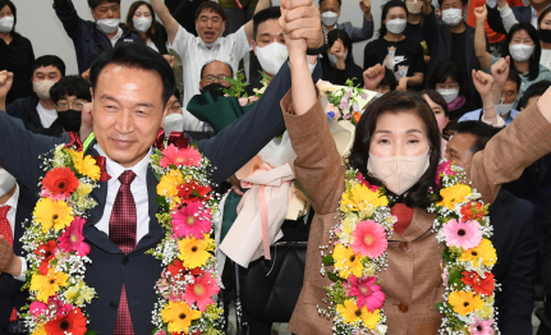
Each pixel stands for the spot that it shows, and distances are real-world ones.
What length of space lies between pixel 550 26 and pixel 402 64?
55.9 inches

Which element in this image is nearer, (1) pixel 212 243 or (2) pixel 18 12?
(1) pixel 212 243

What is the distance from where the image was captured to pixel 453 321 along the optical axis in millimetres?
2180

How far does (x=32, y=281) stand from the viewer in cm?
195

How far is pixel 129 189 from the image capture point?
79.2 inches

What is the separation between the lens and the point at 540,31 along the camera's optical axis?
20.9ft

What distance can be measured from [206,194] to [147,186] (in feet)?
0.63

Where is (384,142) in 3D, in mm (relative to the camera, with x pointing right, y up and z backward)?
(369, 84, -2190)

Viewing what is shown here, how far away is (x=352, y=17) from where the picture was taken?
8.74m

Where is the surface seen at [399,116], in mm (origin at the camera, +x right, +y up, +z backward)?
(416, 169, -2174)

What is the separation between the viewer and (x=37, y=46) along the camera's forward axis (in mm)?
8035

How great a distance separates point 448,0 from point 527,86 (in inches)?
55.3

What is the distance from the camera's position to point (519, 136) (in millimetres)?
2079

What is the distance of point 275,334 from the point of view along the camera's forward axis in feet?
14.3

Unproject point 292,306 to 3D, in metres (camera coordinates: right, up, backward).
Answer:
(0.08, -0.66, -2.99)

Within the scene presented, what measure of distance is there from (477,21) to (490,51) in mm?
980

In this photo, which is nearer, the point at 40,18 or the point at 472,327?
the point at 472,327

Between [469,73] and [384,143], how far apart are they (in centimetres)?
511

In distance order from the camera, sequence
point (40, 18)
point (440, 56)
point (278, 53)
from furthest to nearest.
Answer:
1. point (40, 18)
2. point (440, 56)
3. point (278, 53)

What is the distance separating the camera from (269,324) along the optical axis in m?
3.18

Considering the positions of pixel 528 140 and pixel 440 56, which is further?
pixel 440 56

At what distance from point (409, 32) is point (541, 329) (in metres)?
4.20

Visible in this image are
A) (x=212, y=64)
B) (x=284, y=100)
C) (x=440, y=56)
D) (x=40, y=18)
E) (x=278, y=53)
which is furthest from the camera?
(x=40, y=18)
